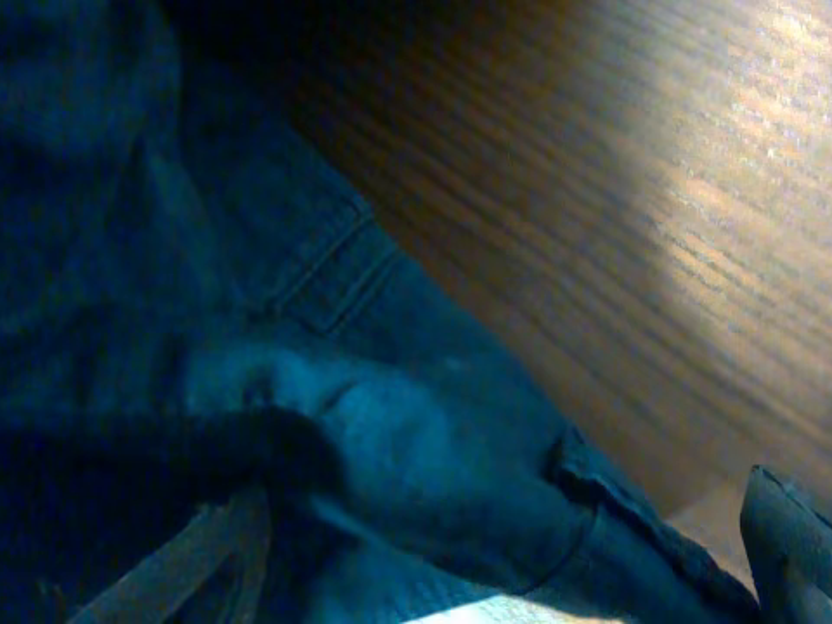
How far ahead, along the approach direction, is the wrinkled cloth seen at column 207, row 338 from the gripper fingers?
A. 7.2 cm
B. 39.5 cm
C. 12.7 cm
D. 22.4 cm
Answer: A. 7.2 cm
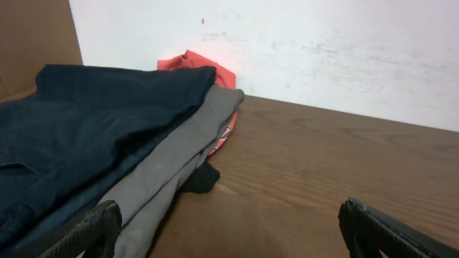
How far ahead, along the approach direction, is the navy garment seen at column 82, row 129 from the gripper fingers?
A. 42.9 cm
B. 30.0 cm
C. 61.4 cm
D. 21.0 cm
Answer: D. 21.0 cm
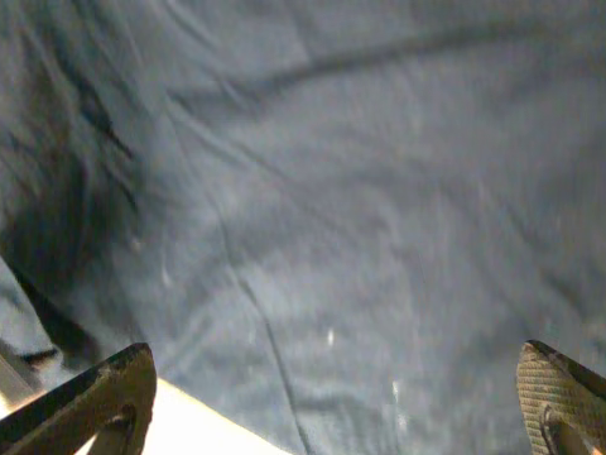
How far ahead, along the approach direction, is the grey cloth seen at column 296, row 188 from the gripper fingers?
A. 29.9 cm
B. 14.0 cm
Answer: B. 14.0 cm
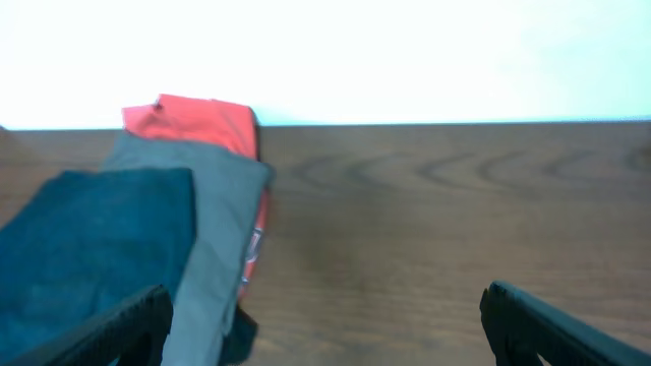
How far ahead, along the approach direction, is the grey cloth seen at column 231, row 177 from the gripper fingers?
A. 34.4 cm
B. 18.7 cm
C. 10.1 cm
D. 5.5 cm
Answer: A. 34.4 cm
